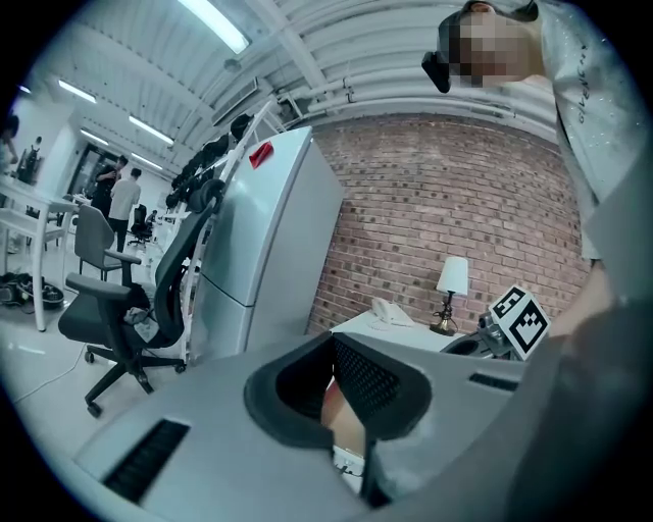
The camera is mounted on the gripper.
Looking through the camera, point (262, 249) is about 55 cm away.
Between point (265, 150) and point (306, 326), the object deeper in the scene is point (306, 326).
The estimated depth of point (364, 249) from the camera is 100 cm.
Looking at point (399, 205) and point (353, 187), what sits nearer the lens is point (399, 205).
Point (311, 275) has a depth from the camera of 91 cm.
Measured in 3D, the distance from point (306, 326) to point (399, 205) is 106 cm.
